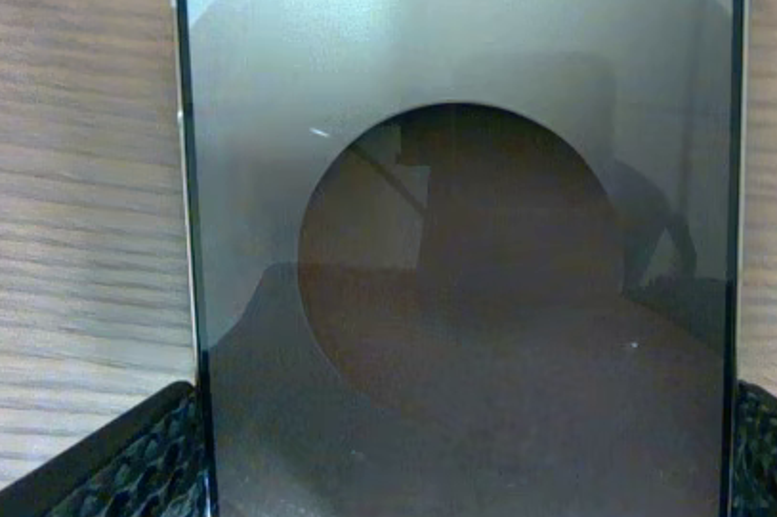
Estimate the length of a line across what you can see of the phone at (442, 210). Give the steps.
Physical size ~ 7.9 cm
Edge pixels: (188, 210), (739, 210)
Apparent size = 739 - 188 = 551 px
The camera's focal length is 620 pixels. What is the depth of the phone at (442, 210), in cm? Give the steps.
Distance from the camera = focal length * physical size / apparent size = 620 * 7.9 / 551 = 8.9 cm
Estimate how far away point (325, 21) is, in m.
0.085
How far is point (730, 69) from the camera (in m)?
0.085
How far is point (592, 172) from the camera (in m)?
0.087
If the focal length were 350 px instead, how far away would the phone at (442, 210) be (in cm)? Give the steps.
Distance from the camera = focal length * physical size / apparent size = 350 * 7.9 / 551 = 5.0 cm
